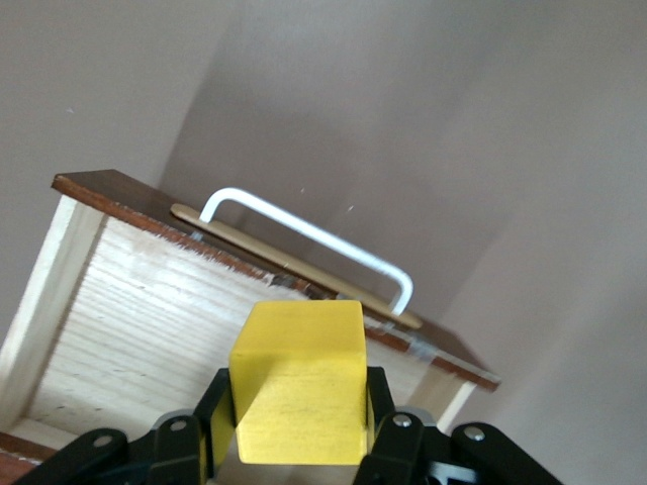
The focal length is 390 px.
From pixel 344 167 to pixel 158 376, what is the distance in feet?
0.87

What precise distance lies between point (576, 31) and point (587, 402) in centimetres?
45.9

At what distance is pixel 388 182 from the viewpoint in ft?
1.37

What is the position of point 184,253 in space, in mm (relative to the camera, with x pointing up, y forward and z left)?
(-7, 308, 112)

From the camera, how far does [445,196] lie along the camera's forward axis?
0.43m

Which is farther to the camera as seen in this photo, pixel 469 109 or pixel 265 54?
pixel 469 109

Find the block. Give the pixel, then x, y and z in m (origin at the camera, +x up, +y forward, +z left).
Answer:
(298,380), at (-0.050, 0.142, 0.010)

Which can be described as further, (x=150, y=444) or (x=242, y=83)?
(x=242, y=83)

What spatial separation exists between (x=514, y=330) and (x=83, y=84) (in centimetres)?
54.6

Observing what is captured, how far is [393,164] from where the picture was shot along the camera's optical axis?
41.2cm

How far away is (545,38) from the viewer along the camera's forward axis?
38.2cm

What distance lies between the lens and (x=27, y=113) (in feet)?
1.24

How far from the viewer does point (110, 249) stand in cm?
30.3

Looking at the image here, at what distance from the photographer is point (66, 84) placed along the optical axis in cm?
37.1

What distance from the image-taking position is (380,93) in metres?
0.39

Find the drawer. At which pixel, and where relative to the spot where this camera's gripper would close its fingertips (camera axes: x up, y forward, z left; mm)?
[152, 324], offset (-7, 158, 133)

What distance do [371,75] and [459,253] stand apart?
21.6 cm

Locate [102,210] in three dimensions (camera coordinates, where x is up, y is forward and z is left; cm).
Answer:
(2.0, 22.8, 13.1)

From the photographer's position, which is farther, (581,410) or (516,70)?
(581,410)
